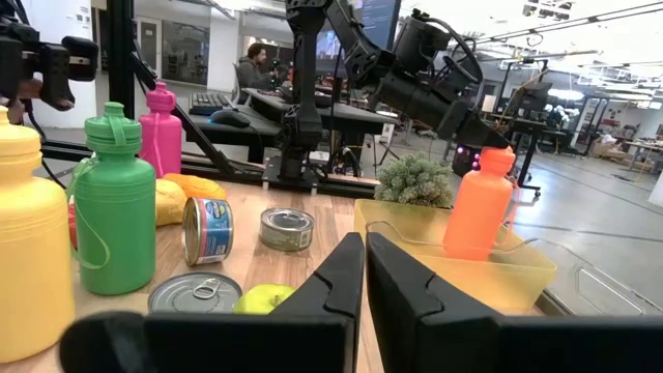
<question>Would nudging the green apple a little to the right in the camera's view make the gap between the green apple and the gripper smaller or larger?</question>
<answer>smaller</answer>
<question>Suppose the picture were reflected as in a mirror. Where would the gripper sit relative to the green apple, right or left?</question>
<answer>left</answer>
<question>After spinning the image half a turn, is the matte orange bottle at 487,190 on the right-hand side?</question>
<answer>no</answer>
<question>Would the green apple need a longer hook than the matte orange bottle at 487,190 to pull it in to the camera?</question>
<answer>no</answer>
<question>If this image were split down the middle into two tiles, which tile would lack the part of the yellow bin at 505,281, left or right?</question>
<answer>left</answer>
